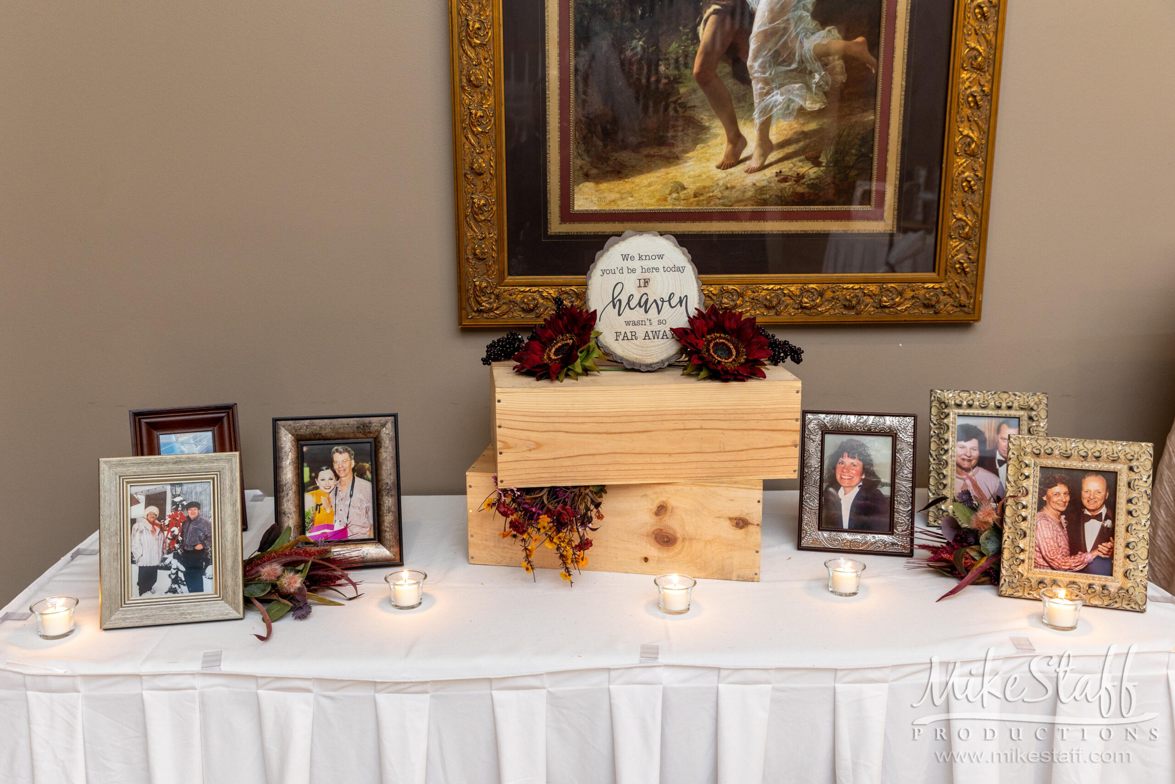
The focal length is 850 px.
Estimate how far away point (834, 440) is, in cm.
141.8
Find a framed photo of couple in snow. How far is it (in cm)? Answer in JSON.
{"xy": [169, 539], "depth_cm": 117.2}
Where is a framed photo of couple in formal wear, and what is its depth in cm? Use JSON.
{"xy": [1077, 521], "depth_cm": 121.9}
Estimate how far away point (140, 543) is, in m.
1.167
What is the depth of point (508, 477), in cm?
128.3
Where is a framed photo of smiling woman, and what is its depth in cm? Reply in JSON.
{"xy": [857, 482], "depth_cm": 141.3}
